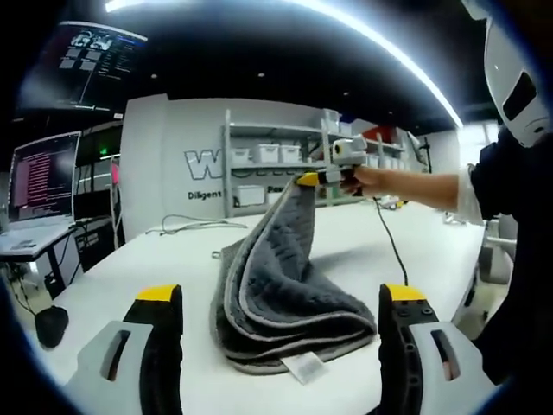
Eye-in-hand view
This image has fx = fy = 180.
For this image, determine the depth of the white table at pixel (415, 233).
49.6 cm.
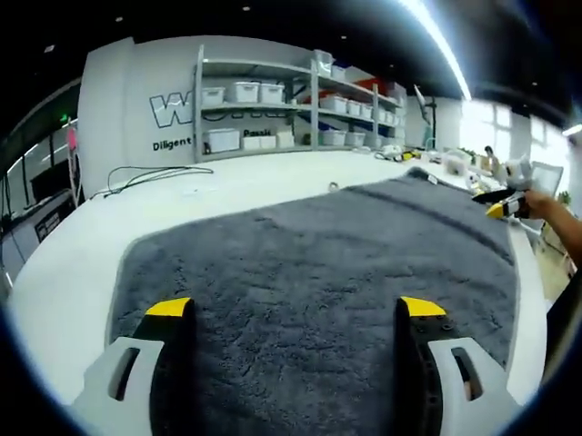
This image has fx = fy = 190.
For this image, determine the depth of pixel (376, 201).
30.4 cm.
